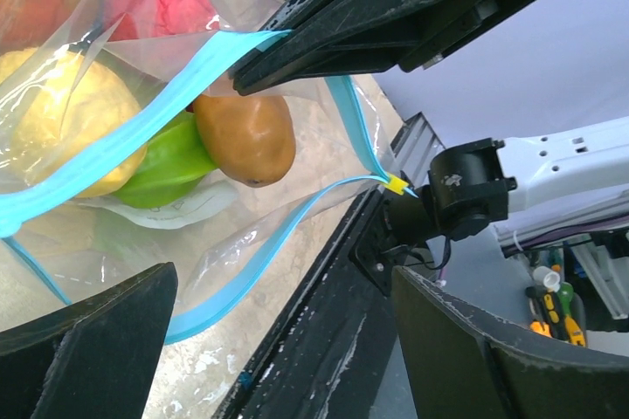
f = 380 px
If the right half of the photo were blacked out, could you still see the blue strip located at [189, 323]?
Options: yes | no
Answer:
yes
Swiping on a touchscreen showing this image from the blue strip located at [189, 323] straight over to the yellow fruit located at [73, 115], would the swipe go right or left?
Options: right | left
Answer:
left
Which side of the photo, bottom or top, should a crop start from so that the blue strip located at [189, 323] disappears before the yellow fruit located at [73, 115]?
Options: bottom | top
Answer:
bottom
